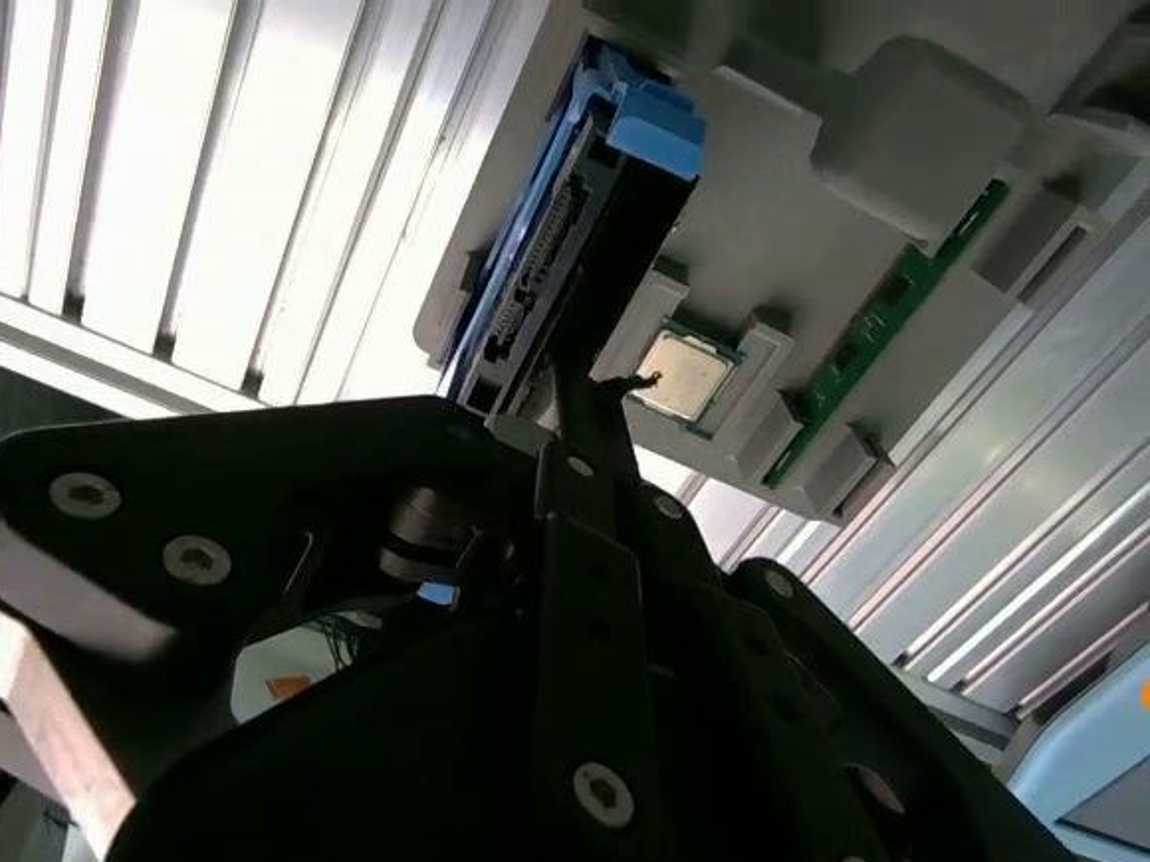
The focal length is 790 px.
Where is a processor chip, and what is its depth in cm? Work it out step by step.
Pixel: (694, 371)
Endpoints: (658, 409), (703, 341)
Size in pixels = √((703 - 658)² + (409 - 341)²) = 82 px
Actual size ≈ 3.2 cm
Distance from the camera = focal length × actual size / size in pixels = 790 × 3.2 / 82 = 30.8 cm
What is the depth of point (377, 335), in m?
0.329
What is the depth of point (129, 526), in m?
0.074
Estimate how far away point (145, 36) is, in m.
0.270
